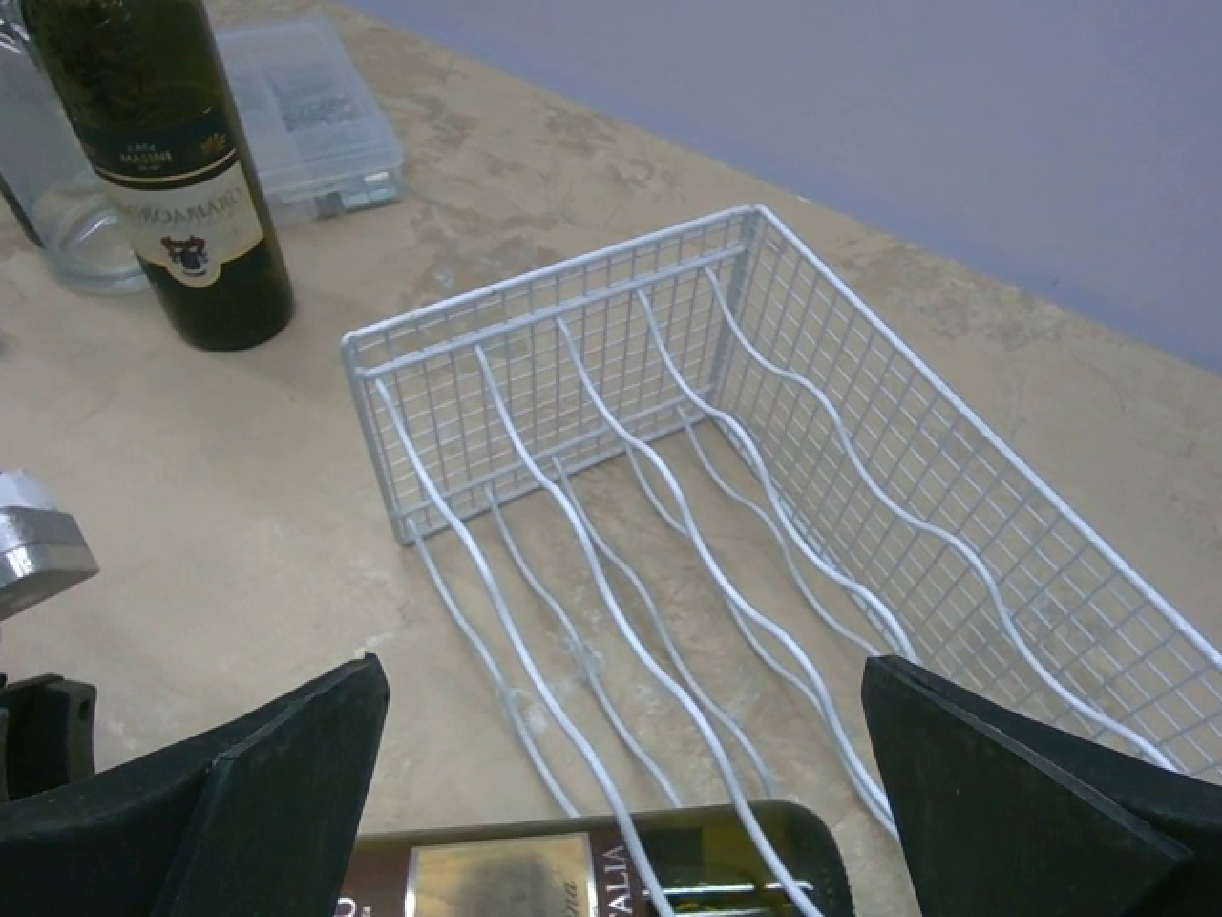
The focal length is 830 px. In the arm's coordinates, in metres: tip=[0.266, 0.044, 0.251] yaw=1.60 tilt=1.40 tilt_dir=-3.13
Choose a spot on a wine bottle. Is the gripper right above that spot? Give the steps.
Wine bottle: at (125, 48)
Going straight down, the gripper lands: below the image
Error right in the image ≈ -0.215 m
Error up in the image ≈ 0.306 m
Image right, in the arm's axes = (cos(yaw), sin(yaw)) = (cos(1.60), sin(1.60)) = (-0.029, 1.000)
Image up, in the arm's axes = (-sin(yaw), cos(yaw)) = (-1.000, -0.029)
Move = error right · image right + error up · image up = -0.215 · (-0.029, 1.000) + 0.306 · (-1.000, -0.029) = (-0.300, -0.224) m
Target = tip + move = (0.266, 0.044) + (-0.300, -0.224) = (-0.034, -0.180) m
Distance to move = √((-0.300)² + (-0.224)²) = 0.374 m
Lined up (within 0.02 m)? 0.374 ≥ 0.02, so no
